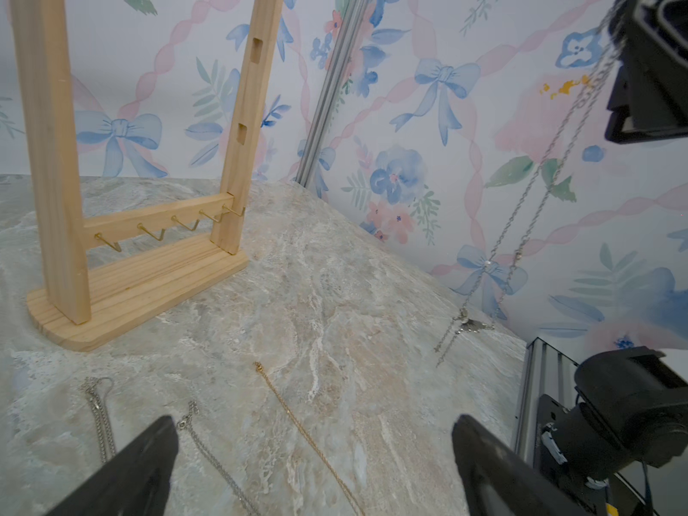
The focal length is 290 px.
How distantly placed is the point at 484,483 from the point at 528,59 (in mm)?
708

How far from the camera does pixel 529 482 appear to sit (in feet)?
0.226

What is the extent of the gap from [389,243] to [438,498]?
57.9 centimetres

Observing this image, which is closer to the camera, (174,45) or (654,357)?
(654,357)

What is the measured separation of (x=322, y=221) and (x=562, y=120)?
49.0 centimetres

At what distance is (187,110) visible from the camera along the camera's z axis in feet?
1.832

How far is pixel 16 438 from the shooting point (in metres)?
0.175

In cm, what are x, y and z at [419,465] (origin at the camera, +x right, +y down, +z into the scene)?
(7.3, 19.3, 29.2)

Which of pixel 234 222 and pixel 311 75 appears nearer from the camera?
pixel 234 222

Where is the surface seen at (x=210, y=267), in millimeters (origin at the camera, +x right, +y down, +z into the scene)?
(-185, 12, 382)

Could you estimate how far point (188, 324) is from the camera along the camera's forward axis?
1.008 feet

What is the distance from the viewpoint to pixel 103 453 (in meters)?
0.190

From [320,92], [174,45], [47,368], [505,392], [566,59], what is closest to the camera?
[47,368]

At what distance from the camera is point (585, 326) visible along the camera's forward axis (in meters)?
0.602

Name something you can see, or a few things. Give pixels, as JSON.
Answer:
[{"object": "necklace", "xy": [488, 265]}, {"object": "gold chain", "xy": [303, 428]}]

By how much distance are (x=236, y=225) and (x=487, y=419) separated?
0.415 metres

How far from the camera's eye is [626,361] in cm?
33.9

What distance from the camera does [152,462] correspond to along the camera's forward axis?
0.074m
